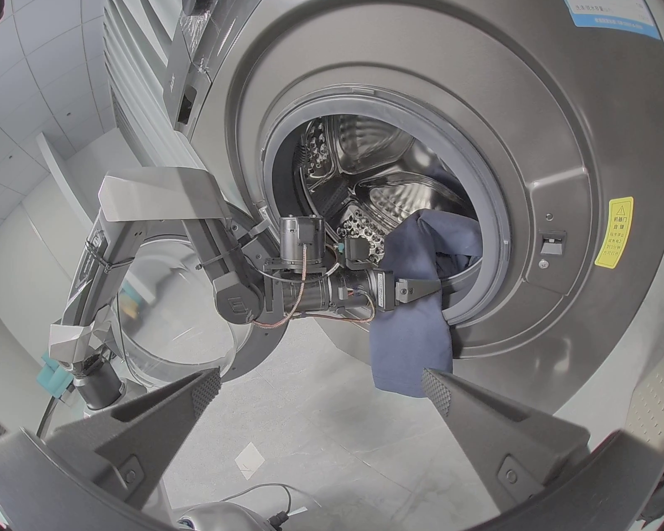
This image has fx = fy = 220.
In camera coordinates, the point at (349, 295) has a depth of 26 centimetres.
Measured from the camera, the point at (154, 361) is 38 centimetres away.
In this image, the depth of the point at (216, 112) is roughly 23 centimetres.
The actual distance between the point at (349, 295) and the point at (422, 294) is close to 9 centimetres.
Measured from the camera, the point at (357, 296) is 26 centimetres away.
From the lens, the point at (290, 305) is about 24 centimetres away.
The distance between the lens and the point at (385, 288) is 25 centimetres.
The image puts the point at (422, 294) at a depth of 26 centimetres.
